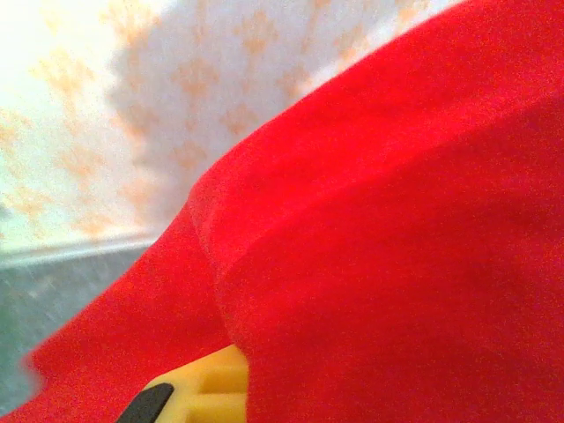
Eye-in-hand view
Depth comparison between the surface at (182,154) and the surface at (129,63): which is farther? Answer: surface at (182,154)
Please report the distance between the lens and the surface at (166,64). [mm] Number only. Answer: 405
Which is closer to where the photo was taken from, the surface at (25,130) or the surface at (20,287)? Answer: surface at (25,130)
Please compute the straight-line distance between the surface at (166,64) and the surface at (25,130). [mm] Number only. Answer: 181
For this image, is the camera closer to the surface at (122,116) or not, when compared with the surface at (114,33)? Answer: nope
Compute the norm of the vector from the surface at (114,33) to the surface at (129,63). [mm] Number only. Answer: 34
